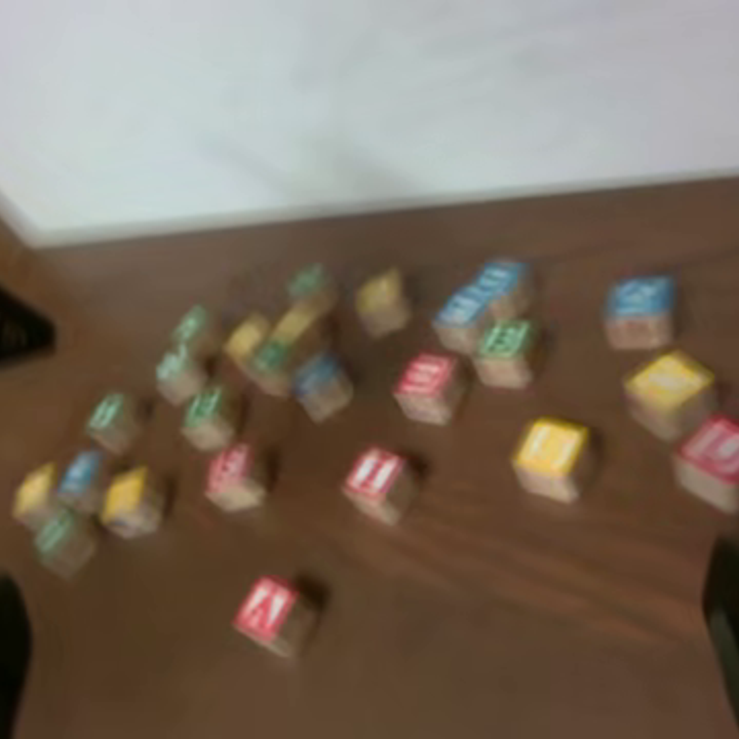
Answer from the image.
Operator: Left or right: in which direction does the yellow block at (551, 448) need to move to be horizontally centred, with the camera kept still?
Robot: left
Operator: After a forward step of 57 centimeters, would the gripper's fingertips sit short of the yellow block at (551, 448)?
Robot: no
